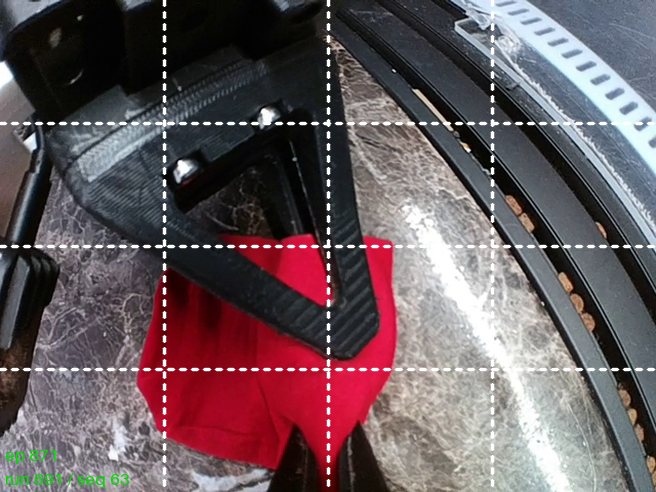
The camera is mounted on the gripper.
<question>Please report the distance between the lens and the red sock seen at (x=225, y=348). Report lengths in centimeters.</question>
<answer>11.4 centimetres.</answer>
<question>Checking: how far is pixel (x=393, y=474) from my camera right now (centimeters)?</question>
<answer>9.4 centimetres.</answer>
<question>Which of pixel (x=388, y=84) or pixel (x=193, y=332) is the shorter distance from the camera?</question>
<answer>Pixel (x=193, y=332).</answer>
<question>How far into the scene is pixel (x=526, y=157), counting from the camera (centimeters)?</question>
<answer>12.4 centimetres.</answer>
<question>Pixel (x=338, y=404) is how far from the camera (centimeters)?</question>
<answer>8.0 centimetres.</answer>
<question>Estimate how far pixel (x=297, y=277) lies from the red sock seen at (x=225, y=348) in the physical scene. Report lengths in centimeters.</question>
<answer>4.6 centimetres.</answer>
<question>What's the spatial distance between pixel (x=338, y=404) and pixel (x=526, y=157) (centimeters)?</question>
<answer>11.8 centimetres.</answer>
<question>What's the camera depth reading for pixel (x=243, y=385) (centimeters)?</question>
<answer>10.7 centimetres.</answer>
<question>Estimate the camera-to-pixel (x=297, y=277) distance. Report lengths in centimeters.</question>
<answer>8.8 centimetres.</answer>
